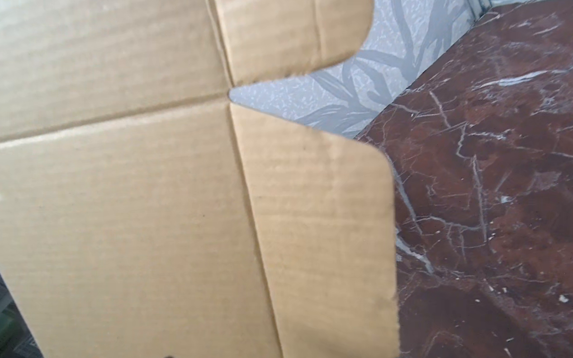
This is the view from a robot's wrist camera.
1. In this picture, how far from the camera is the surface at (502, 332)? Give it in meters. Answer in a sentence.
That's 0.274 metres.
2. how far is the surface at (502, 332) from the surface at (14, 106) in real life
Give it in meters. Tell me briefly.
About 0.374 metres apart.
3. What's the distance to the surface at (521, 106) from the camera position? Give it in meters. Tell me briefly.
0.439 metres or so.
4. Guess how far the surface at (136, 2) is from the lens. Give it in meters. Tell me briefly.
Close to 0.094 metres.
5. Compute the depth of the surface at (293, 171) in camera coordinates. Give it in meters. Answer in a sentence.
I'd say 0.097 metres.
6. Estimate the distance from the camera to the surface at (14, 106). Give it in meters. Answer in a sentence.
The camera is 0.118 metres from the surface at (14, 106).
